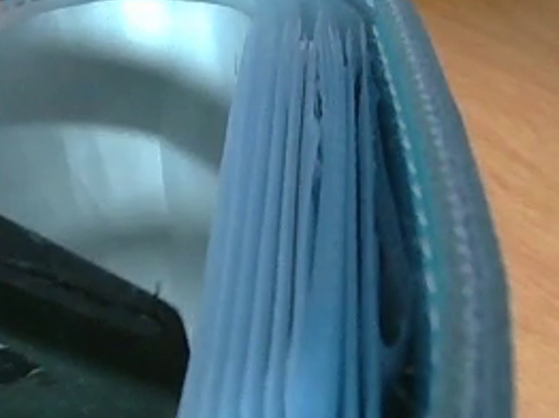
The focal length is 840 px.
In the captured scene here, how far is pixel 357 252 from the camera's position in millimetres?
67

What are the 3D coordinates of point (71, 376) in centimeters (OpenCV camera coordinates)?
(-2.3, 1.9, 9.4)

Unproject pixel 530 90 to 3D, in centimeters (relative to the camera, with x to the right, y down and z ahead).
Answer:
(12.0, -5.6, 40.0)

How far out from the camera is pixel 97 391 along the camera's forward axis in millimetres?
94

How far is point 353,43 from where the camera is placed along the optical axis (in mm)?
83

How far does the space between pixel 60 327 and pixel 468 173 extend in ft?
0.150

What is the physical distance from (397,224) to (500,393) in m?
0.017

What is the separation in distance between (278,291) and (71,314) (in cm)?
3.4

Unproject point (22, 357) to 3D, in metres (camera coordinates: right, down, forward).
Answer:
(-0.030, 0.017, 0.098)

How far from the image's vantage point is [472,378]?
2.48 inches

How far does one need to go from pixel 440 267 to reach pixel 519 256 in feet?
1.109

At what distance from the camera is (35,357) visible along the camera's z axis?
0.308ft

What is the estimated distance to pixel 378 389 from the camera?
0.203ft

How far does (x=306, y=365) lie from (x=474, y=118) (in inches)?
14.31

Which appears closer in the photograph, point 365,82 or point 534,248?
point 365,82

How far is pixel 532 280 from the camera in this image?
0.387 meters

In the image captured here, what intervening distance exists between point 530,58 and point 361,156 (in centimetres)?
35.4

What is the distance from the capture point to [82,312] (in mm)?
88

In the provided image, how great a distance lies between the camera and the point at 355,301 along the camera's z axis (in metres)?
0.064
